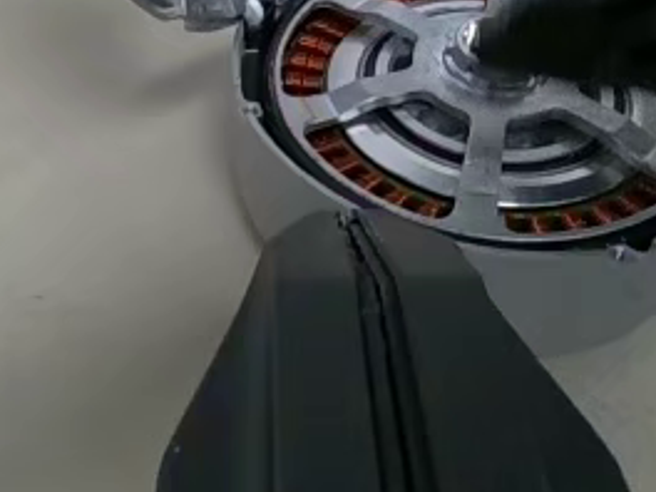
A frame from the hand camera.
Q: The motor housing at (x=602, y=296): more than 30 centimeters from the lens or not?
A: no
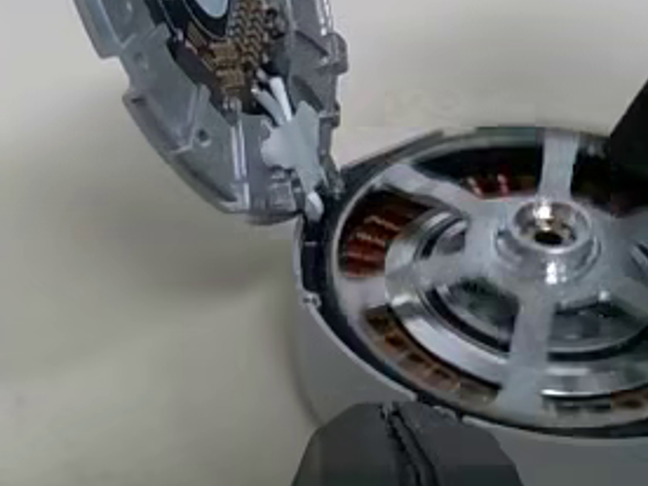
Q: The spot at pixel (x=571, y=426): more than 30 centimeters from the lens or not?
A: no
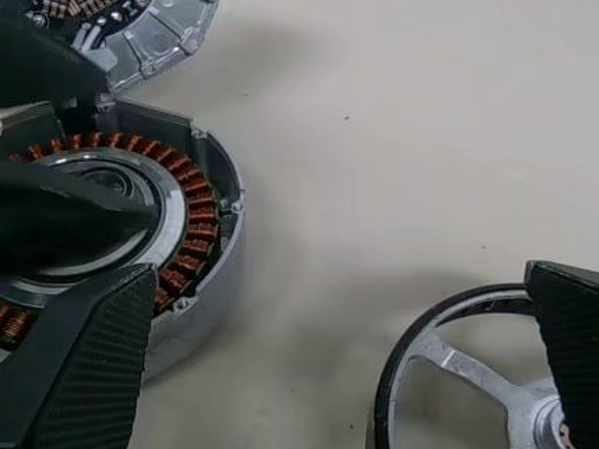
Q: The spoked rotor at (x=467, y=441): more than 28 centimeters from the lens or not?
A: no
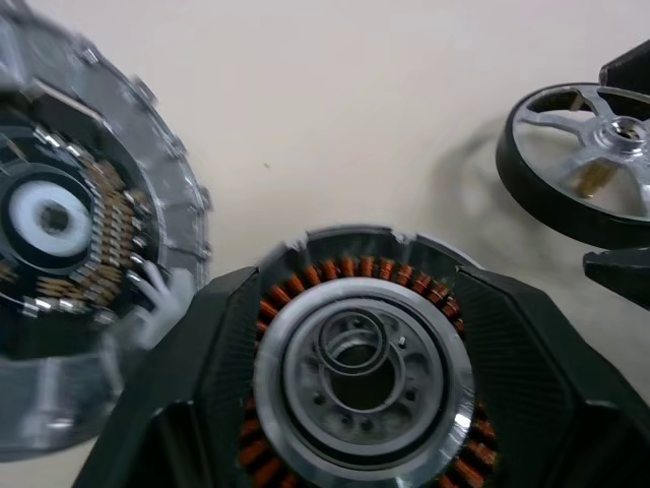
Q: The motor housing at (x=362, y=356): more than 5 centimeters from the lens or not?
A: yes
